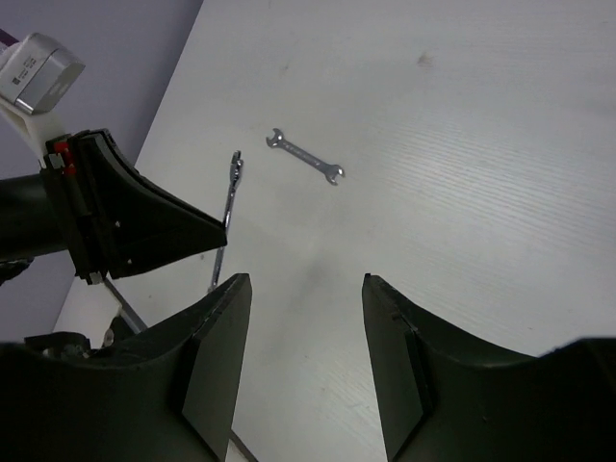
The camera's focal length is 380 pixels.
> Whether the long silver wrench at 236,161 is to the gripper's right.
No.
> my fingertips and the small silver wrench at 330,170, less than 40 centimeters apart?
Yes.
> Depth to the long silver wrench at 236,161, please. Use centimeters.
50.7 centimeters.
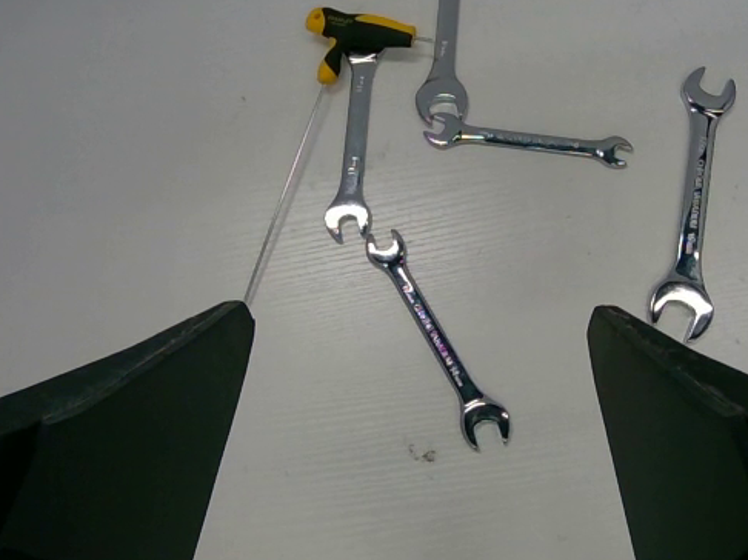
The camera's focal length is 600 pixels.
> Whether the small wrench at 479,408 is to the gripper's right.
Yes.
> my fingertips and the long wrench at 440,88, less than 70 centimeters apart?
Yes.
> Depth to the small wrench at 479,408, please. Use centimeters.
35.1 centimeters.
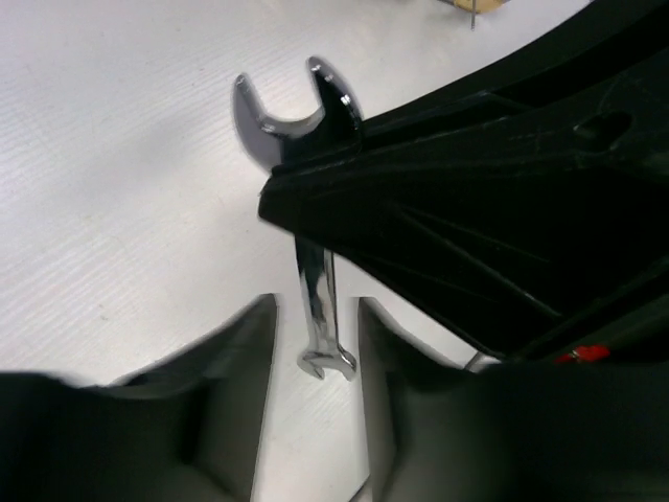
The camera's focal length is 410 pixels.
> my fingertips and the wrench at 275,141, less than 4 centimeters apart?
No.
